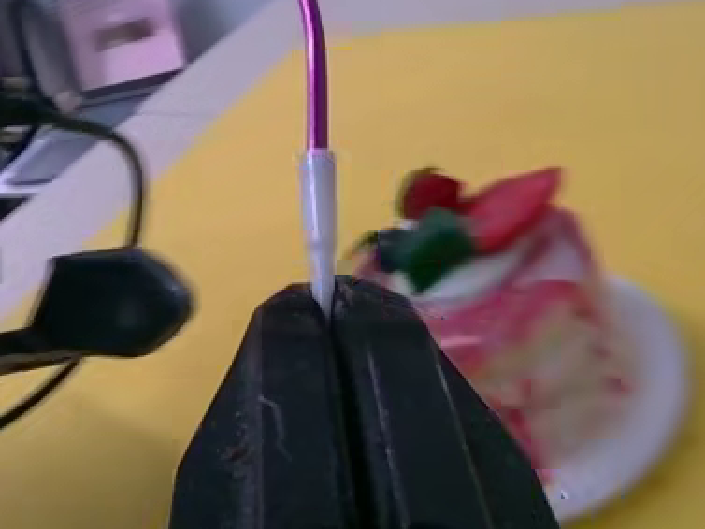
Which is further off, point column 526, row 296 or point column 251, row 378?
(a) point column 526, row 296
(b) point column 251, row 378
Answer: a
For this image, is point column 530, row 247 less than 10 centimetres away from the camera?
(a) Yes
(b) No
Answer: b
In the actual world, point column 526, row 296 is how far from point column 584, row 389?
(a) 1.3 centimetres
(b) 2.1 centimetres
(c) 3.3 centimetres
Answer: c
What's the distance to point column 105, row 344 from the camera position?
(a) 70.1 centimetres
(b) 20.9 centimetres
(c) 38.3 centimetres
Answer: b
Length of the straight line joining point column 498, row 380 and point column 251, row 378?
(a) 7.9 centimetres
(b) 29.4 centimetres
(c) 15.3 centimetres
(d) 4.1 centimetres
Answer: c
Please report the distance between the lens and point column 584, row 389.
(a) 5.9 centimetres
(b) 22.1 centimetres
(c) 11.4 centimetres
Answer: b
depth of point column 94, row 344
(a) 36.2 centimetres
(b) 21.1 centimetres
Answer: b
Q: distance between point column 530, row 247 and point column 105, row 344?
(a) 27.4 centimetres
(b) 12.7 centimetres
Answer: b
